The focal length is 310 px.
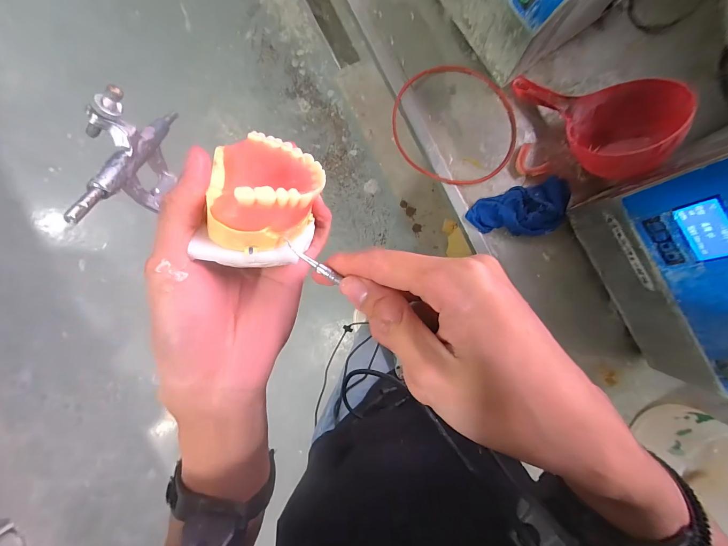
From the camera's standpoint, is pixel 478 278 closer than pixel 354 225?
Yes

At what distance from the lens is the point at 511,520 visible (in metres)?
0.19

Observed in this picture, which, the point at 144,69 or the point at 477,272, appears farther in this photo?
the point at 144,69

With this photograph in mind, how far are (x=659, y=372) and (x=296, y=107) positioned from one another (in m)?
1.46

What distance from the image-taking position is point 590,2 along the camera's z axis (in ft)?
1.51

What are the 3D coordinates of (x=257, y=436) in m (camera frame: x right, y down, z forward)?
(-0.069, 0.106, 0.204)

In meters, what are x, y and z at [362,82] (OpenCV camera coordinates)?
(-0.005, -0.683, 1.120)

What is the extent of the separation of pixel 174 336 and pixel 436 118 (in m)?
0.59

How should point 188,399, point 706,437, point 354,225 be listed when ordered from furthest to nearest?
point 354,225 > point 706,437 > point 188,399

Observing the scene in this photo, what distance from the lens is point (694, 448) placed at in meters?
0.47

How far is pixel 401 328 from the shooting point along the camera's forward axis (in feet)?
0.48

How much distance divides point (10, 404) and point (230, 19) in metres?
2.15

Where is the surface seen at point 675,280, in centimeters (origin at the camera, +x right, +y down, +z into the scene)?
(42.5, 1.0, 42.7)

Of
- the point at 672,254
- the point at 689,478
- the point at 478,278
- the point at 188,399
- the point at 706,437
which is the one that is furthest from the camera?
the point at 689,478

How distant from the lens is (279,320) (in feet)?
0.59

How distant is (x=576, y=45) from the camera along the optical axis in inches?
22.50

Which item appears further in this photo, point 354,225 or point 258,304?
point 354,225

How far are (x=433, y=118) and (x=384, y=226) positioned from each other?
29.76 inches

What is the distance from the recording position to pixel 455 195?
58.1cm

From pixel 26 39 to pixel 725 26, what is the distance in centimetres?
244.8

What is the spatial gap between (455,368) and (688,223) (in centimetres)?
47.6

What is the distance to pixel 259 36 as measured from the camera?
1387mm

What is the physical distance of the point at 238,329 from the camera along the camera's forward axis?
172 mm
